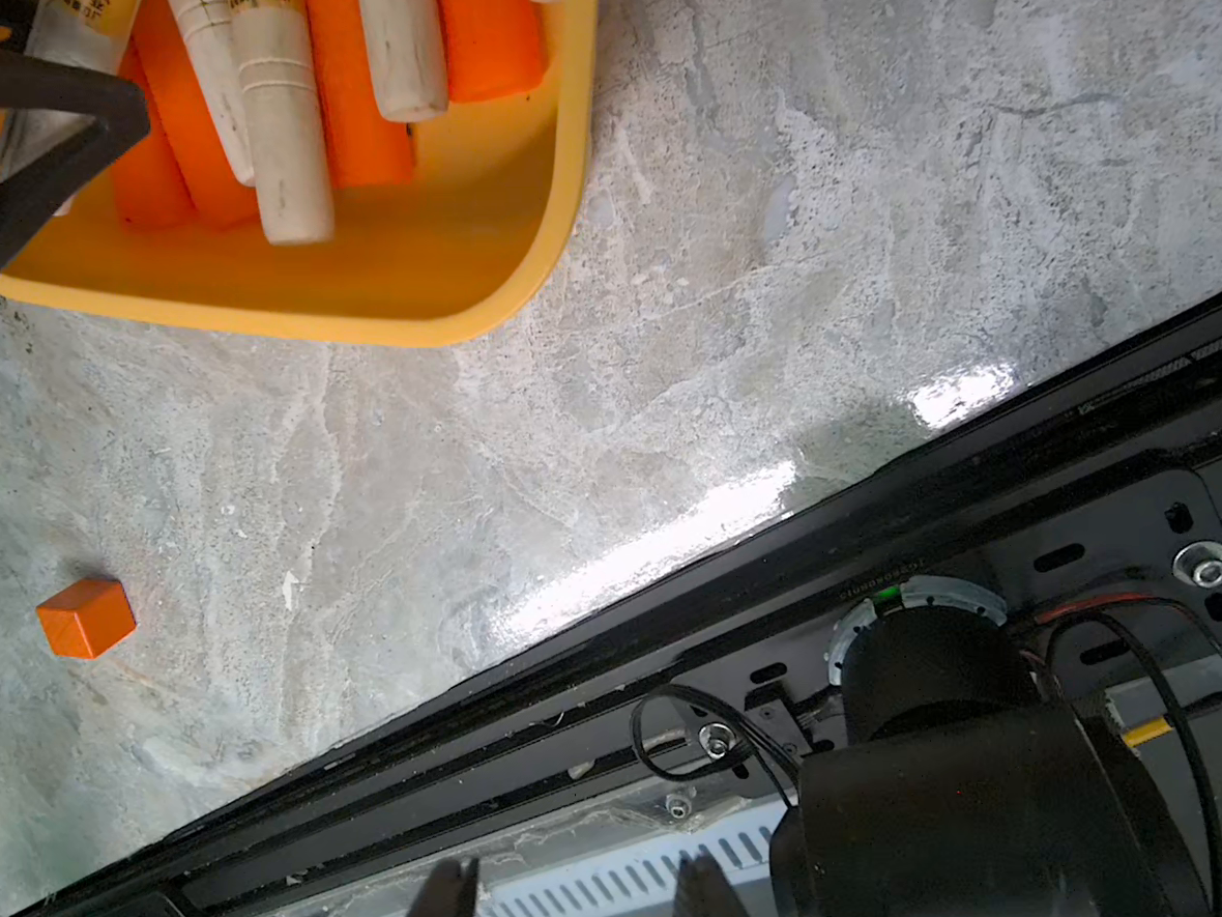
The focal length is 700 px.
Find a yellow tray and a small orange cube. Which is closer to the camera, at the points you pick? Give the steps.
Yellow tray: pixel (512, 183), depth: about 24.8 cm
Small orange cube: pixel (90, 620), depth: about 37.0 cm
Depths: 24.8 < 37.0
Closer: yellow tray
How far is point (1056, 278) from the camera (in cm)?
22.1
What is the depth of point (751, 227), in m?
0.239
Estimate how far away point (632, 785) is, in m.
0.341
